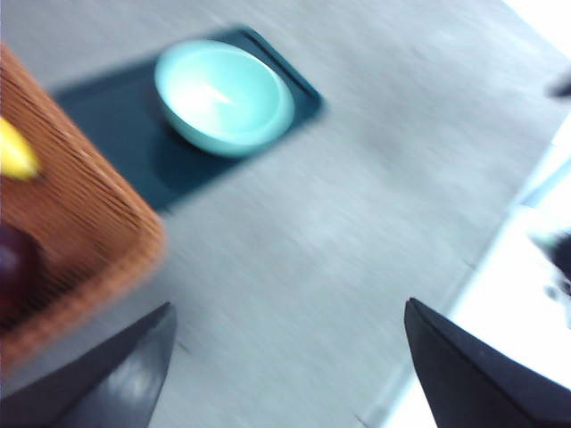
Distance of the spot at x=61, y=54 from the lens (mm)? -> 414 mm.
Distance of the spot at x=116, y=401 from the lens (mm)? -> 89 mm.
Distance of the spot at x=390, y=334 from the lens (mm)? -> 387 mm.
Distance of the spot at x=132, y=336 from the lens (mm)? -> 98 mm.
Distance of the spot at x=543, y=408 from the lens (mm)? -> 69 mm.
